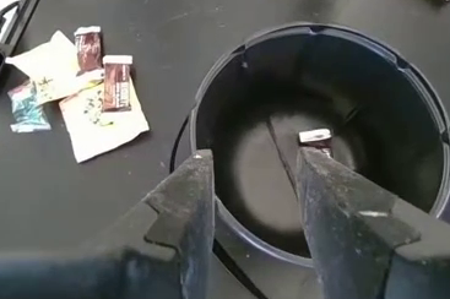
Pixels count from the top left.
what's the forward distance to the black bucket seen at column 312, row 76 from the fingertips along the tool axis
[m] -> 0.258 meters
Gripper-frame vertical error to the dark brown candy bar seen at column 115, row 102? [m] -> 0.085 meters down
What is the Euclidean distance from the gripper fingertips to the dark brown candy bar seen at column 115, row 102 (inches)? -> 12.5 inches
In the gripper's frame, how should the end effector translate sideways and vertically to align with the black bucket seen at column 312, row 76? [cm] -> 7.9 centimeters right and 4.9 centimeters down
